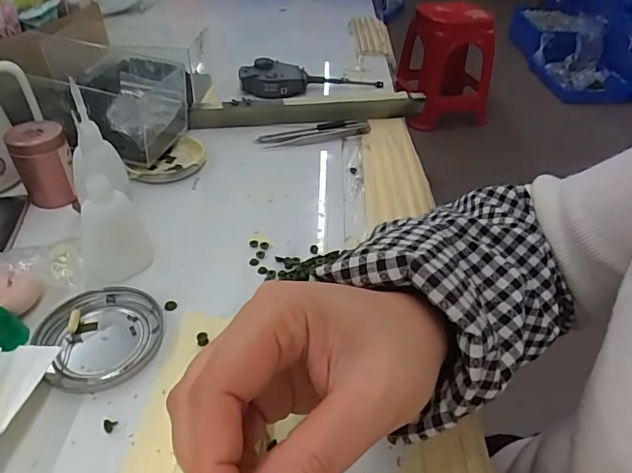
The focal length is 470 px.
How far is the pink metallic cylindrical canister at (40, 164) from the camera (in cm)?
41.2
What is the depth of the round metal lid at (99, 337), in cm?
30.9
